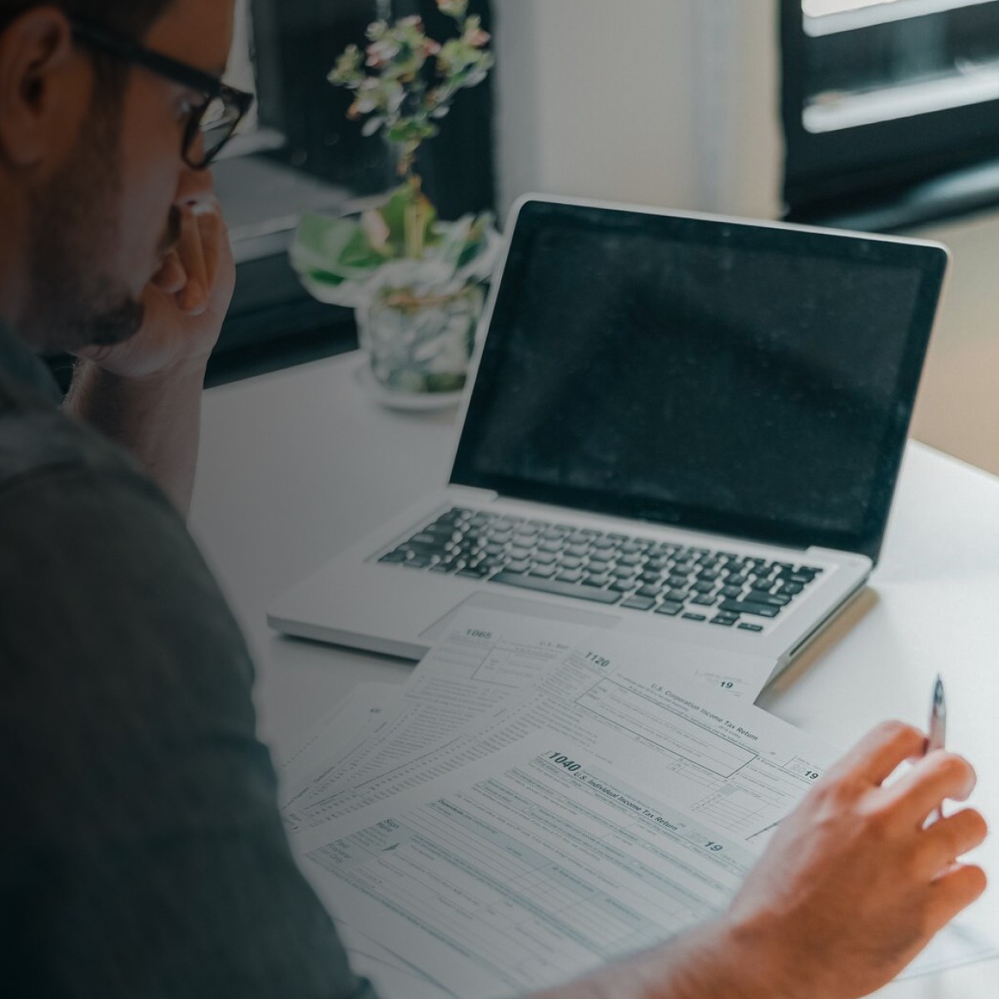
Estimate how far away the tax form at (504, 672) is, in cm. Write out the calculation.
Edge pixels: (284, 778), (766, 665)
True size ~ 30.2 cm
Size in the image = sqrt((766 - 284)**2 + (778 - 665)**2) = 495 px
Focal length ~ 2510 px
Distance from the camera = focal length * true size / size in the image = 2510 * 30.2 / 495 = 153.1 cm
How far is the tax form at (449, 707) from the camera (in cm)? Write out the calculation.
Edge pixels: (288, 825), (538, 620)
True size ~ 20.1 cm
Size in the image = sqrt((538 - 288)**2 + (825 - 620)**2) = 323 px
Distance from the camera = focal length * true size / size in the image = 2510 * 20.1 / 323 = 156.2 cm
